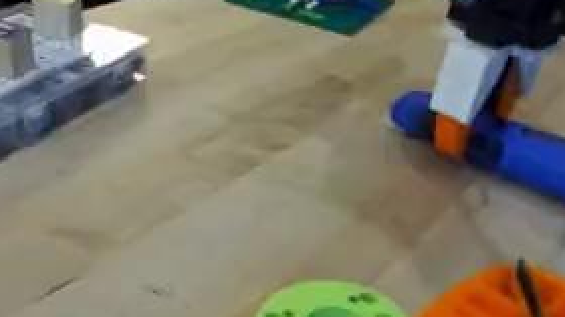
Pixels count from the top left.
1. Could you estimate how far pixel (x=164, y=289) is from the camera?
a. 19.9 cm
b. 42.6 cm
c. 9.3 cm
b. 42.6 cm
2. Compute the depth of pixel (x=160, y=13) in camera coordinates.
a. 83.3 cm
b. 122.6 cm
a. 83.3 cm
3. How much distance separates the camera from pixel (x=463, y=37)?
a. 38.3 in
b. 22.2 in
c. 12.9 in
b. 22.2 in
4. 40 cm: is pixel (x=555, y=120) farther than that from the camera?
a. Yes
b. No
a. Yes
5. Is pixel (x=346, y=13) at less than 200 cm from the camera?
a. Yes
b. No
a. Yes
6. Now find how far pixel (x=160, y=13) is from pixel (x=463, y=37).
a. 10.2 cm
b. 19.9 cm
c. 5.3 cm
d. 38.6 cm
d. 38.6 cm
